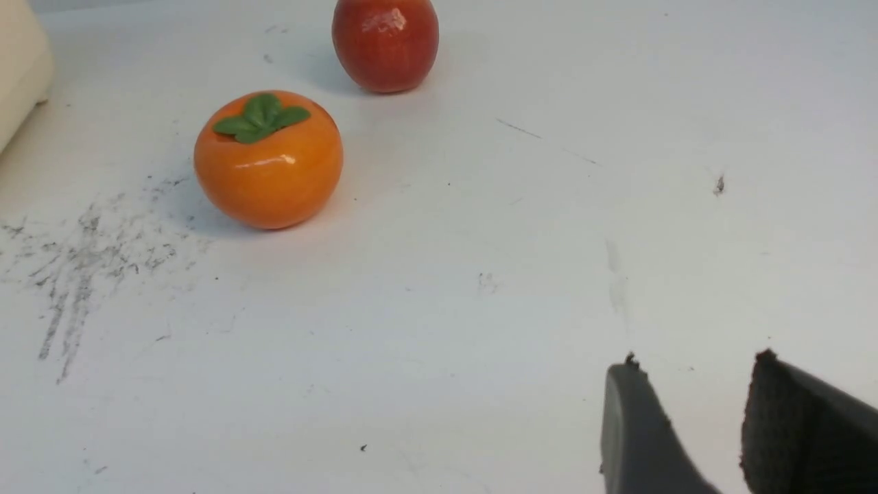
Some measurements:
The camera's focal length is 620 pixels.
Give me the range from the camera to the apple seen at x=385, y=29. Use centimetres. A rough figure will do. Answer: The camera is 43 cm from the apple seen at x=385, y=29.
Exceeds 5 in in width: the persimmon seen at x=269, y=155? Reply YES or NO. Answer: NO
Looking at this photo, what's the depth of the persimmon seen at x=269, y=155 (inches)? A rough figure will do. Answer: It's about 13 in away.
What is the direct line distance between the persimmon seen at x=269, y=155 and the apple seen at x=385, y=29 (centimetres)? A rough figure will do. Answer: Roughly 15 cm.
